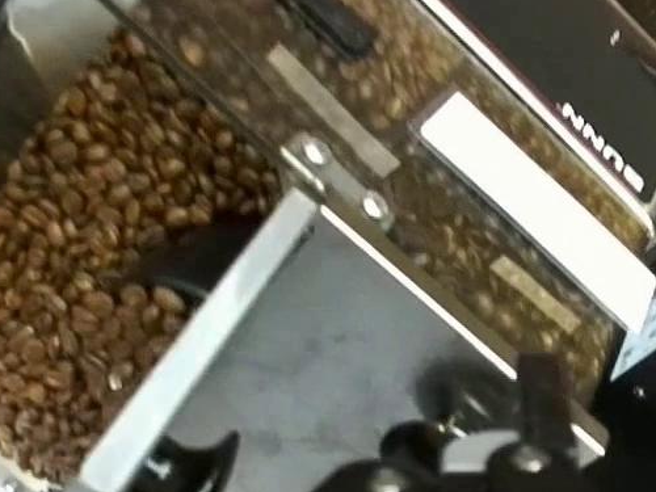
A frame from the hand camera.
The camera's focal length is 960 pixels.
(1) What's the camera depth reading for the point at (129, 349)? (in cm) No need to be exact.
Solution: Approx. 35 centimeters
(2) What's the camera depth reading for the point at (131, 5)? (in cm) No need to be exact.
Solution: Approx. 30 centimeters
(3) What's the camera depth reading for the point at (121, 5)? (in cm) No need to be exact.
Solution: Approx. 29 centimeters
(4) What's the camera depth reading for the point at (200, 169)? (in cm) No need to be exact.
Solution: Approx. 33 centimeters
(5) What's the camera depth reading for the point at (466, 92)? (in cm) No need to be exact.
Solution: Approx. 36 centimeters
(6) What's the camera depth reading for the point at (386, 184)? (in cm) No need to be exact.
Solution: Approx. 30 centimeters
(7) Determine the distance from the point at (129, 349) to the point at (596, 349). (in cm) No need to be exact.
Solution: Approx. 16 centimeters
